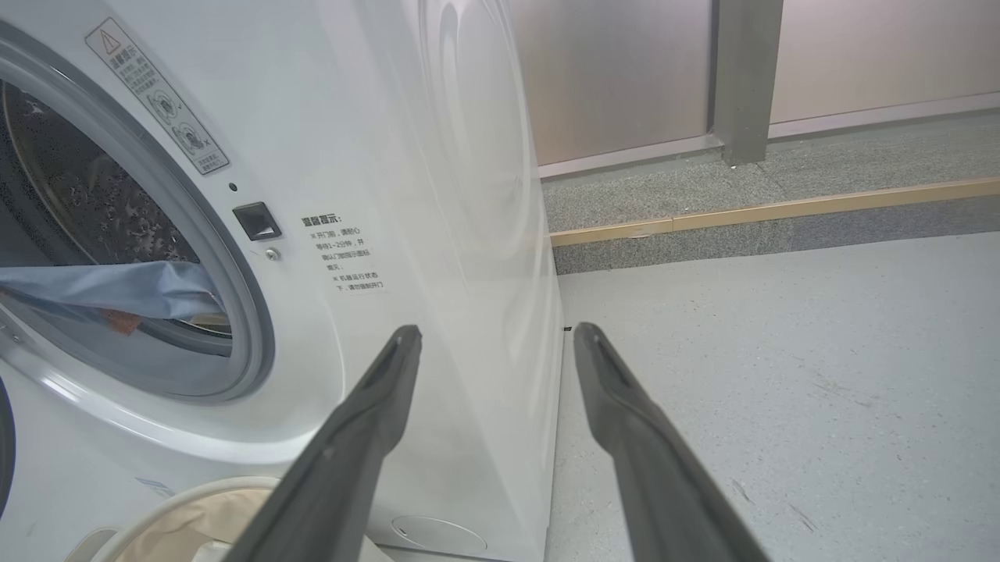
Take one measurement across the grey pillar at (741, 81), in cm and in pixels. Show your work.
Actual span ≈ 16.2 cm
Endpoints: (709, 81), (774, 83)
Span in the image = √((774 − 709)² + (83 − 81)²) = 65 px
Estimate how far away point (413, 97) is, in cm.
21.6
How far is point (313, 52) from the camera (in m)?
0.16
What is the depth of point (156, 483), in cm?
51.7
